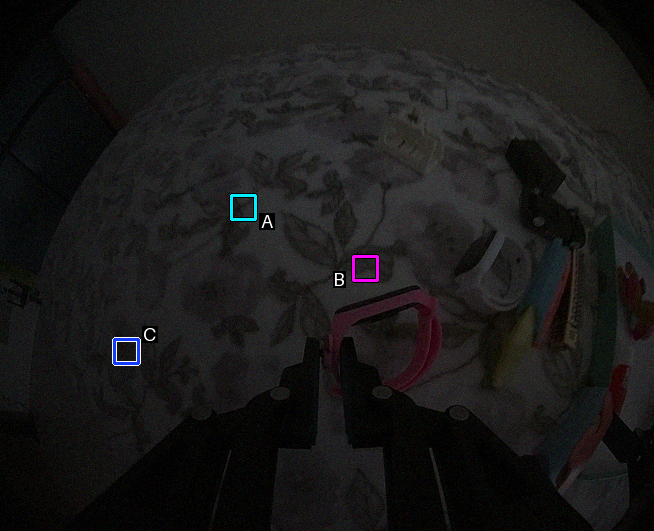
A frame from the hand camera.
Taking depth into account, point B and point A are 11.6 cm apart.
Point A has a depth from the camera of 20.0 cm.
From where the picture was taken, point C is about 17.6 cm away.
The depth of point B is 16.7 cm.
